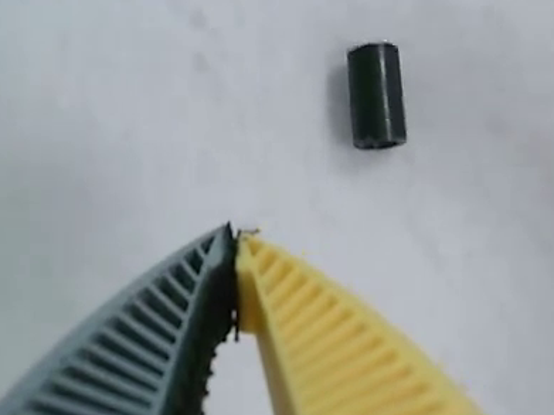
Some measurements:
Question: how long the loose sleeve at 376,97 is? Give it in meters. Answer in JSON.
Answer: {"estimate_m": 0.037}

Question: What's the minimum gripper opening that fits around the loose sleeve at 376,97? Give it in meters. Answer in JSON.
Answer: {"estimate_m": 0.019}

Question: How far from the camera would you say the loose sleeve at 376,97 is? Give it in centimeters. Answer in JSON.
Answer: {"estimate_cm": 21.8}

